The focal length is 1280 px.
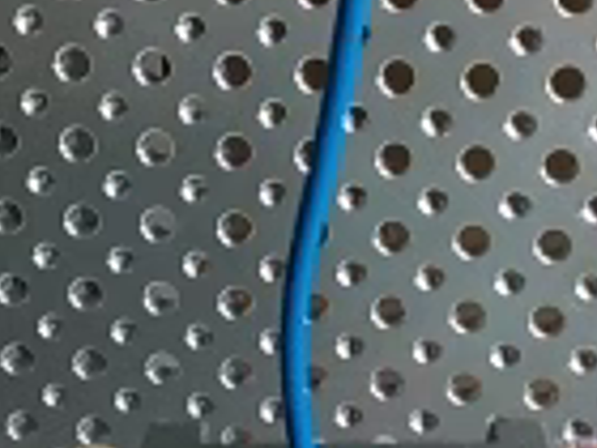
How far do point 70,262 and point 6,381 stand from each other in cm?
4.1

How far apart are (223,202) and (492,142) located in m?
0.069

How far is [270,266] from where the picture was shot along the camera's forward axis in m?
0.332

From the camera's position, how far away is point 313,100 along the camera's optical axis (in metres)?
0.315

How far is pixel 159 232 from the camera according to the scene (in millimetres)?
334

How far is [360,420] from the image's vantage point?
33.9cm

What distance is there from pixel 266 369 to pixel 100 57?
90 mm

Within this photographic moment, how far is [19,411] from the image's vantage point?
351 mm

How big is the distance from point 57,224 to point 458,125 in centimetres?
10.6

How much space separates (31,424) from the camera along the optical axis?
357 millimetres

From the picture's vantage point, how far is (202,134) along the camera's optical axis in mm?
321

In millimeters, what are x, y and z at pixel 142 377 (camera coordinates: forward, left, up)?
(343, 42, -41)

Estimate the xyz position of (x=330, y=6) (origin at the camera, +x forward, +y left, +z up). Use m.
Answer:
(0.308, -0.008, 0.051)

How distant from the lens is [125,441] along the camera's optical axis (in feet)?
1.146

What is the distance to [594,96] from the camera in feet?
1.003

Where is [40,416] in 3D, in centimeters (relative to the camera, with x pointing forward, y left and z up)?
(35.1, 7.1, -5.3)

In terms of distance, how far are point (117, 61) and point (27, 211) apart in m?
0.047
